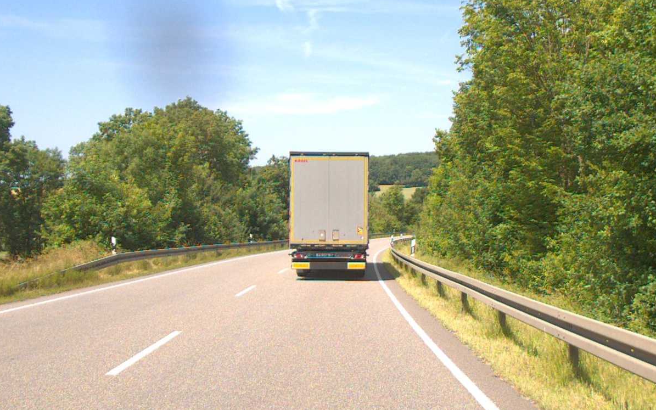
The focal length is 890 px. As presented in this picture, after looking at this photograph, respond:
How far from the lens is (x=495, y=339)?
12209 millimetres

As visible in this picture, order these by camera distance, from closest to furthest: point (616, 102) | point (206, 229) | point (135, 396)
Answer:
point (135, 396)
point (616, 102)
point (206, 229)

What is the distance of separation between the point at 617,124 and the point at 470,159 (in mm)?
20248

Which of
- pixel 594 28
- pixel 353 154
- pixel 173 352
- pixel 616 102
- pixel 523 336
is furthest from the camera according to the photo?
pixel 353 154

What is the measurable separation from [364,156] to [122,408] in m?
20.5

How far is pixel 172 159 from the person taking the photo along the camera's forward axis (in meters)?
55.3

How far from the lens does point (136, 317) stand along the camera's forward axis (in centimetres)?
1596

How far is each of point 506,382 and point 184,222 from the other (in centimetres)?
4202

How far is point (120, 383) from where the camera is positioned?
886 cm

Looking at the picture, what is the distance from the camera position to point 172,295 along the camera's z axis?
2117 cm

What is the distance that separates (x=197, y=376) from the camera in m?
9.47

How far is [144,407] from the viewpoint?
7.65m

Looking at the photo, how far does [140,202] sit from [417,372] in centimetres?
3740

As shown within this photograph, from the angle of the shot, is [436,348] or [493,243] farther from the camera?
[493,243]

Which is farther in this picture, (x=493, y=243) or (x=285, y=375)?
(x=493, y=243)

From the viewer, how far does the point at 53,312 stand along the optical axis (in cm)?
1678

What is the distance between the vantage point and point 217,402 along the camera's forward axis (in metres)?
7.94

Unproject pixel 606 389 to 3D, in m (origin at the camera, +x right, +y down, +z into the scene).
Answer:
(2.74, 1.73, 8.65)

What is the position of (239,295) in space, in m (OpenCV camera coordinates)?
(-2.16, 2.09, 21.57)

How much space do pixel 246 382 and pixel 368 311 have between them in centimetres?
842

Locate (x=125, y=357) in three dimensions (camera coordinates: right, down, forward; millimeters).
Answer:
(-2469, 1767, 10770)

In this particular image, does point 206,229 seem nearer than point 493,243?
No

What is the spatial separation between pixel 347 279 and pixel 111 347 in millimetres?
17222
